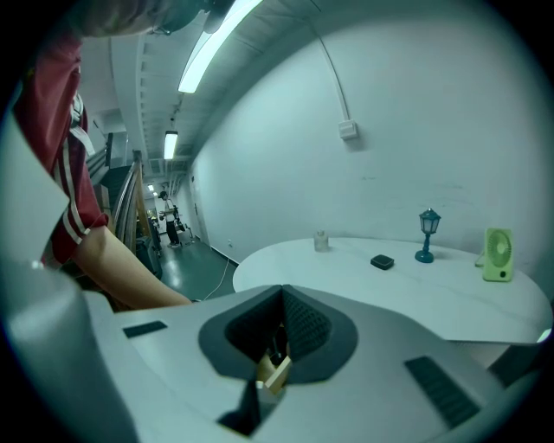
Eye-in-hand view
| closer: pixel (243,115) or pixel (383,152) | pixel (383,152) |
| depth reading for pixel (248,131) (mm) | 1142 |
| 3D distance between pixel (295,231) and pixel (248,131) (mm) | 1090 |
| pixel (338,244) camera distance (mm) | 641 |
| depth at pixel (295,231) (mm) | 1003 |
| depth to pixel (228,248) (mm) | 2088 |
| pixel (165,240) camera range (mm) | 4041 |
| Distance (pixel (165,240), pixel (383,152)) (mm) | 6170 |
